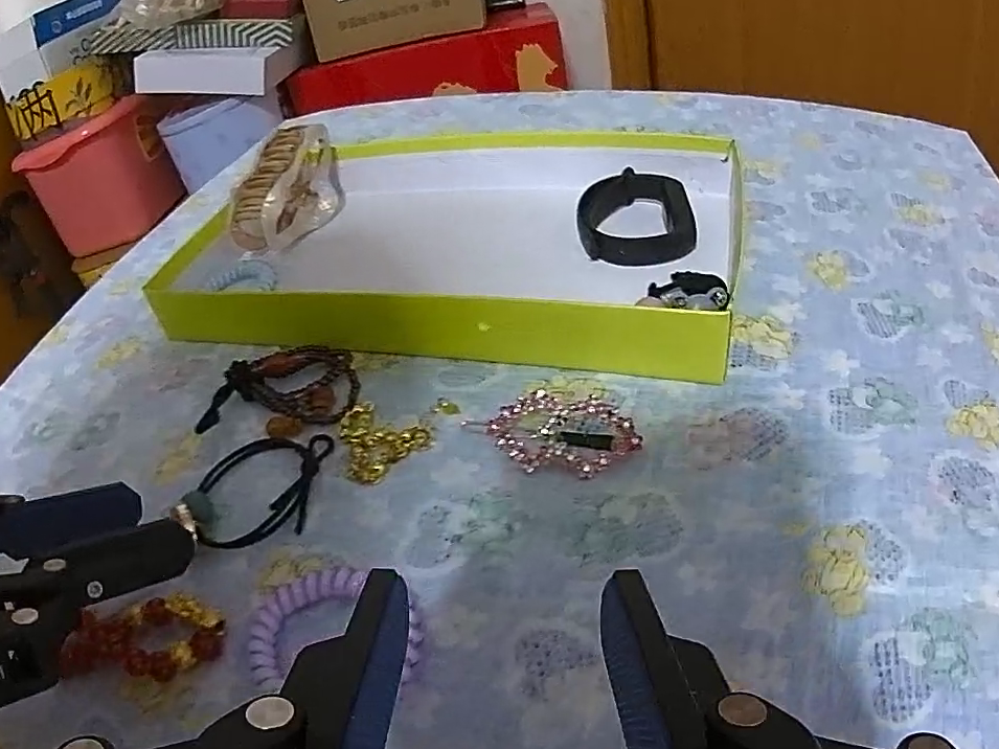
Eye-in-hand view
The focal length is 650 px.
<question>If this picture were rotated 90 degrees clockwise, which of the pink beaded hair clip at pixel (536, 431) or the black wristband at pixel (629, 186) would be further left?</question>
<answer>the pink beaded hair clip</answer>
<question>Which direction of camera yaw, right or left, would take the flowered cloth at pixel (902, 526) farther from the middle of the image?</question>
<answer>left</answer>
